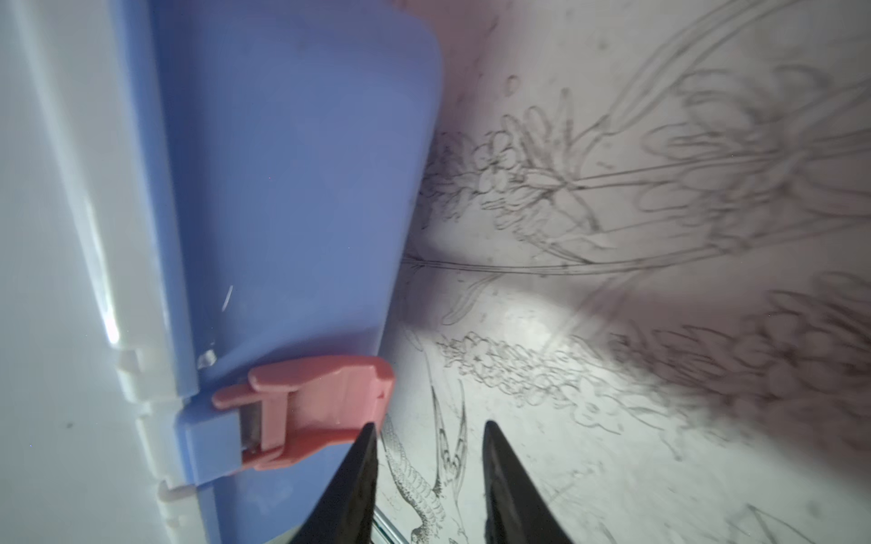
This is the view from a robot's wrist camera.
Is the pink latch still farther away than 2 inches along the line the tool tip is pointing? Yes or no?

no

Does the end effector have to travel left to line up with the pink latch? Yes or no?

yes

